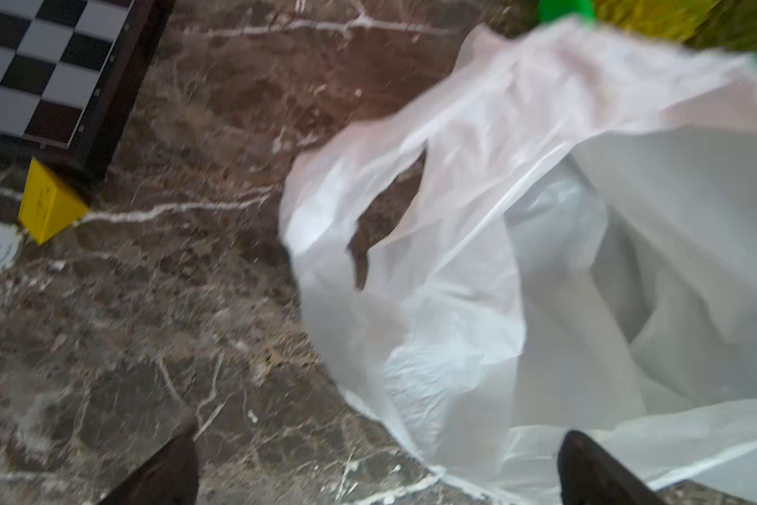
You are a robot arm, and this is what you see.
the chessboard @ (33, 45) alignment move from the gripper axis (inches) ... left: 11.0, up: 3.5
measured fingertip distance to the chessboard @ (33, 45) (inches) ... 15.7
